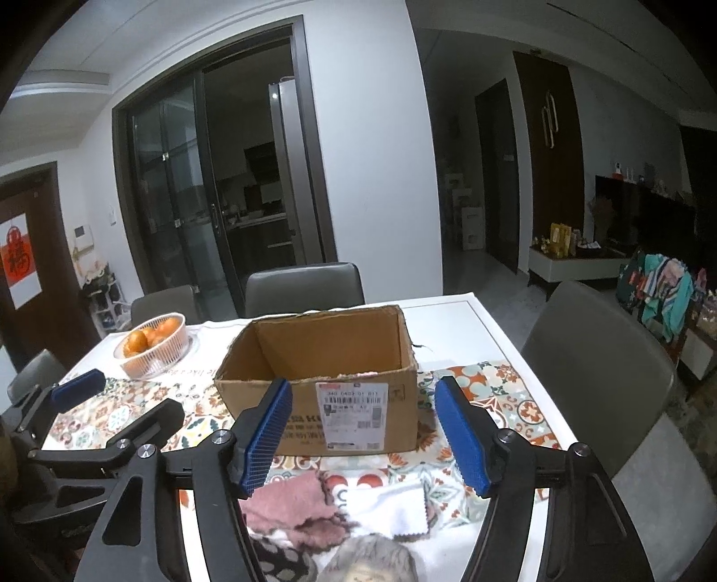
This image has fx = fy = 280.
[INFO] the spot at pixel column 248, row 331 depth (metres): 0.385
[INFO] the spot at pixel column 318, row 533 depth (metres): 0.221
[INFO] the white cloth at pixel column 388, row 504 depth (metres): 0.254
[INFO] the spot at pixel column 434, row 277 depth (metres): 1.552
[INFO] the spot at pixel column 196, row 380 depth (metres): 0.518
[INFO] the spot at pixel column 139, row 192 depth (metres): 1.393
